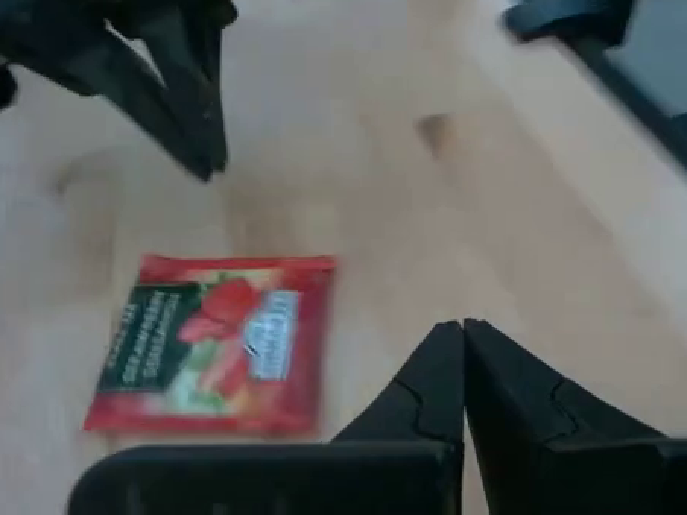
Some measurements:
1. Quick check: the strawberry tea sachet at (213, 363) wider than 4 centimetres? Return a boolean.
true
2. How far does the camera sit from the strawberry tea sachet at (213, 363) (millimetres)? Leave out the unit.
168
